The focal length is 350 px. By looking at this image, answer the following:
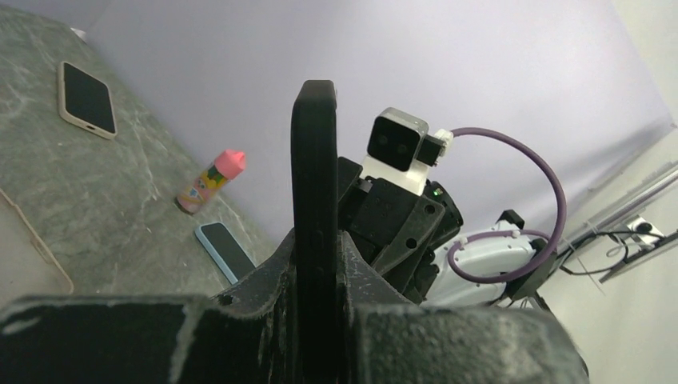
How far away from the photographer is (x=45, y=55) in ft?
1.771

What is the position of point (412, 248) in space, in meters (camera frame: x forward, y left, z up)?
(0.244, -0.052, -0.038)

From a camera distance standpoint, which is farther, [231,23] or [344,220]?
[231,23]

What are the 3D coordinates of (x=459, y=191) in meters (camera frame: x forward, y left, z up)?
(0.774, -0.272, 0.006)

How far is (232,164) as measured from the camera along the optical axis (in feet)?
1.762

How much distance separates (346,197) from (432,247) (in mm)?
144

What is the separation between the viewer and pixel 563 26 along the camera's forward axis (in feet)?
2.255

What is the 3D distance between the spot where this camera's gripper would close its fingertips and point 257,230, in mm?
608

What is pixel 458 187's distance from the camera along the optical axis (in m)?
0.772

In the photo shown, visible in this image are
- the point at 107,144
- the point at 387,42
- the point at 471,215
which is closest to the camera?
the point at 107,144

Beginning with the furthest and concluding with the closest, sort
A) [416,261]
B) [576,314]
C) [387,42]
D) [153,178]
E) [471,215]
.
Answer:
[576,314] > [471,215] > [387,42] > [153,178] > [416,261]

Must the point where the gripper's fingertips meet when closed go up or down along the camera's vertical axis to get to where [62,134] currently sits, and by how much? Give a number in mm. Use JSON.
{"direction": "up", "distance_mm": 96}

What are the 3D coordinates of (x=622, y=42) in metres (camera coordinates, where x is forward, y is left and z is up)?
(0.700, -0.583, 0.310)

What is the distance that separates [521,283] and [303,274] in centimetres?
50.9

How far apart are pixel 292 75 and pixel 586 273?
758mm

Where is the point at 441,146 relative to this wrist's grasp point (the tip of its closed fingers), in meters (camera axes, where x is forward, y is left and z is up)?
(0.130, -0.090, 0.056)

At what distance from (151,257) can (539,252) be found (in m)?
0.513

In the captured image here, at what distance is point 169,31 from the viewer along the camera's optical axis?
0.710 metres

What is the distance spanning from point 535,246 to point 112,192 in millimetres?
580

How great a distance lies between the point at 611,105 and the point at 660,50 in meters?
0.158

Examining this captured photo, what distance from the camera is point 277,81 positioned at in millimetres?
719

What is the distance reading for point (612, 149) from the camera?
0.748m

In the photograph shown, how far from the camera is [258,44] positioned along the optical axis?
2.313ft

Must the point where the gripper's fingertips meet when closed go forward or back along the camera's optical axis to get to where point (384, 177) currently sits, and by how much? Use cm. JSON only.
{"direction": "forward", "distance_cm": 14.0}

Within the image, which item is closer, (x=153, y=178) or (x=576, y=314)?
(x=153, y=178)

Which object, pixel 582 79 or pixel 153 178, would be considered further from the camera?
pixel 582 79

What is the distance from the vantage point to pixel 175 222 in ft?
1.718
